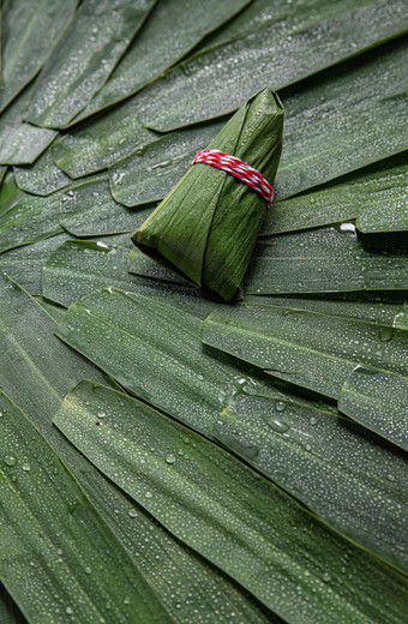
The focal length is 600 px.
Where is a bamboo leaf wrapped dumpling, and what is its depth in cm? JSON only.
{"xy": [219, 203], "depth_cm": 26.5}
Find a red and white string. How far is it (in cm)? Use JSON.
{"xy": [237, 172], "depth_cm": 26.8}
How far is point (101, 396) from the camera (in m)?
0.25
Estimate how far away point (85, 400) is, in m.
0.25
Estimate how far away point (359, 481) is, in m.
0.22
